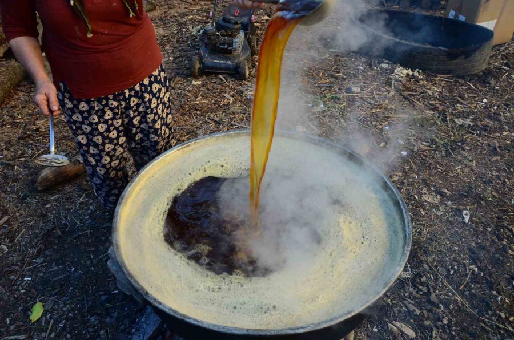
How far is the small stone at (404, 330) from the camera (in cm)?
235.5
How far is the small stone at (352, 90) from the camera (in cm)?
460.5
